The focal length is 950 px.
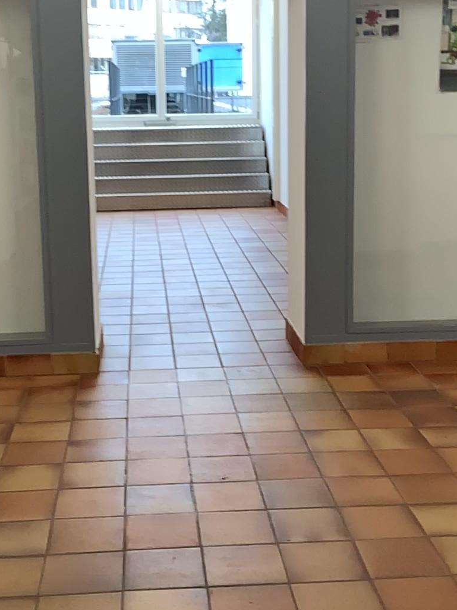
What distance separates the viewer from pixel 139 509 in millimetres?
3450

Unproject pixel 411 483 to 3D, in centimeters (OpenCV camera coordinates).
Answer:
(68, 66, 364)

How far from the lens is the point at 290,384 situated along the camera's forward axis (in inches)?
188

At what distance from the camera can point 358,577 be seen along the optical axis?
9.81ft

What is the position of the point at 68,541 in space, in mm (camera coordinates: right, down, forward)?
(-533, 781, 3218)

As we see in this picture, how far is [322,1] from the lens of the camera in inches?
191

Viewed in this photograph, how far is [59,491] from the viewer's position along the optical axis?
3592 mm

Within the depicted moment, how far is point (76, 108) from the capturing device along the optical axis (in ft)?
15.7

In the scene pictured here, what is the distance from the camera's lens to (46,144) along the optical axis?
4803 mm

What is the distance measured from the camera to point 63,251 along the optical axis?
16.2 ft

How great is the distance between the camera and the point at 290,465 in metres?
3.83
